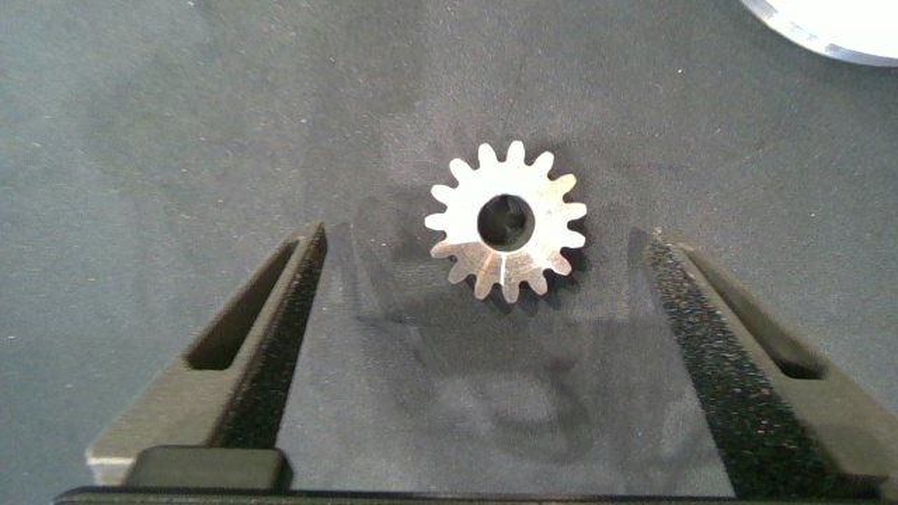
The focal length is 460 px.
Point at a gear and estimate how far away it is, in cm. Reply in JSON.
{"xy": [507, 188], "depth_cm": 12.1}
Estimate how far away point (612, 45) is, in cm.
13.9
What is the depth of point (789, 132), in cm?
14.2
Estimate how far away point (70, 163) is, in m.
0.146
